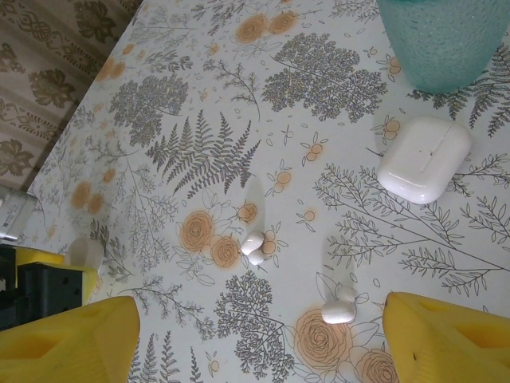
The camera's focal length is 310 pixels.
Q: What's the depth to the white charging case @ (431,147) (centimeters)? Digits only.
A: 20.1
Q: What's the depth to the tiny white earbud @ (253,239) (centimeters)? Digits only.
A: 25.1
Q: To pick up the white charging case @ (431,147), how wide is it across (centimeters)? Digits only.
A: 4.3
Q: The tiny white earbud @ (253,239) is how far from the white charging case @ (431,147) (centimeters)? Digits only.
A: 14.3
